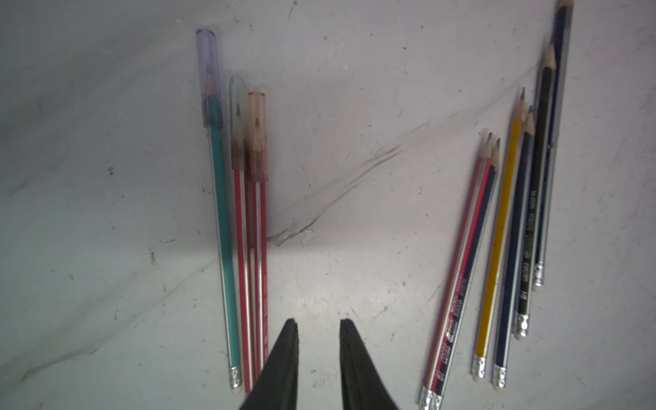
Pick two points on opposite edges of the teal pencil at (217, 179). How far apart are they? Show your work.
Physical span ≈ 20.7 cm
Edge pixels: (205, 29), (235, 387)
Span in pixels = √((235 − 205)² + (387 − 29)²) = 359 px
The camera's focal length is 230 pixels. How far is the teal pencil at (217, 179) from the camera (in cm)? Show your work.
Distance = focal length × physical span / span in pixels = 230 × 20.7 / 359 = 13.3 cm
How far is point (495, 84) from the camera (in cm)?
14.5
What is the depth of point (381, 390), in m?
0.062
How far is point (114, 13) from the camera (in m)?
0.125
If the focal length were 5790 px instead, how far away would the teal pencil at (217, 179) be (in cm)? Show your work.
Distance = focal length × physical span / span in pixels = 5790 × 20.7 / 359 = 333.9 cm
